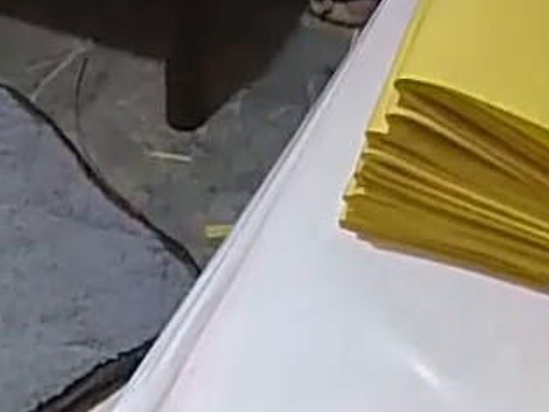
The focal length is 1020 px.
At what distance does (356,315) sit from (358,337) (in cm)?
1.4

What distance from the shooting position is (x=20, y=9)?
241.7cm

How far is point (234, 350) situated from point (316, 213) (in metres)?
0.096

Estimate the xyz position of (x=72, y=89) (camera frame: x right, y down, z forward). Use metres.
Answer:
(-0.409, -0.235, 2.041)

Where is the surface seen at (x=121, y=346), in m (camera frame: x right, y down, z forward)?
(-0.110, 0.100, 0.728)

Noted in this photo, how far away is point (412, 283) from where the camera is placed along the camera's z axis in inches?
21.42

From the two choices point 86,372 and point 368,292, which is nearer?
point 368,292

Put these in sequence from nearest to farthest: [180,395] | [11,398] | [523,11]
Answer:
[180,395] → [523,11] → [11,398]

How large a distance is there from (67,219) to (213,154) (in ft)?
3.460

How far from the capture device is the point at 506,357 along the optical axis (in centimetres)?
51.4

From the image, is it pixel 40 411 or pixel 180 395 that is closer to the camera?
pixel 180 395

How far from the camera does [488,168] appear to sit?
0.509 m

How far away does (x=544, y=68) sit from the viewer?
0.651 meters

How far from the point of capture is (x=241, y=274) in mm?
559

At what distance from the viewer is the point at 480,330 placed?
20.58 inches

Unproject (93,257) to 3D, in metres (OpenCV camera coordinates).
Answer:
(-0.141, 0.040, 0.790)

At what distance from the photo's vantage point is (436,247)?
1.824ft

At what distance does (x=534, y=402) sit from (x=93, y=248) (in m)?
0.404

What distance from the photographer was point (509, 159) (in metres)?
0.501

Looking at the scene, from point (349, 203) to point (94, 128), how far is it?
55.18 inches

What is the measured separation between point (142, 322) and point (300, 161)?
8.42 inches

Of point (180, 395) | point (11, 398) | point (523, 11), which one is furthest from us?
point (11, 398)

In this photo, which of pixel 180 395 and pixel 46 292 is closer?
pixel 180 395
